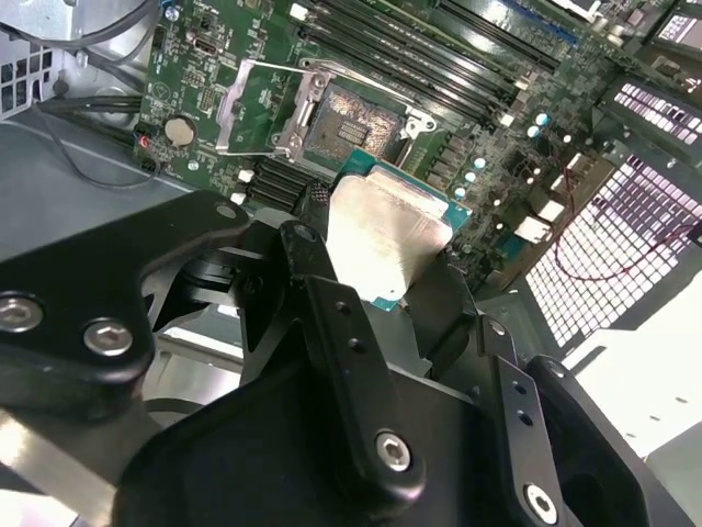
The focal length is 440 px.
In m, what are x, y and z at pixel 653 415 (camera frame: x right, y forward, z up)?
(0.375, 0.530, -0.190)

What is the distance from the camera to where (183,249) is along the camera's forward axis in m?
0.086

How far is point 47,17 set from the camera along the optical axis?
0.200 metres

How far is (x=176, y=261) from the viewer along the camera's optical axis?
0.085 meters

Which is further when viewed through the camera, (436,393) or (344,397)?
(436,393)

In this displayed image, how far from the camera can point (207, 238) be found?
3.64 inches

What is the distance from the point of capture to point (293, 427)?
6.7cm

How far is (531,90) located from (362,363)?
281 millimetres

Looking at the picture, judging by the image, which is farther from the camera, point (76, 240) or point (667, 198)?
point (667, 198)

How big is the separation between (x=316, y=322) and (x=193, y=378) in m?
0.355

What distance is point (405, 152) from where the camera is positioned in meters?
0.315

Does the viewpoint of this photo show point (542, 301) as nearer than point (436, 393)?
No

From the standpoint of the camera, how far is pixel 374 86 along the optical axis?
29.1 centimetres

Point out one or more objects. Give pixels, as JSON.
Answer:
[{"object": "cpu cover", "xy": [229, 111]}]

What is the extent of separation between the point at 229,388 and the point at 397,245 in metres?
0.314

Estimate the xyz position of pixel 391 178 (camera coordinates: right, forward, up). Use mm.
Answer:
(13, 135, 26)

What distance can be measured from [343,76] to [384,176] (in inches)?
6.93

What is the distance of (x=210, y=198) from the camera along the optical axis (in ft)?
0.344
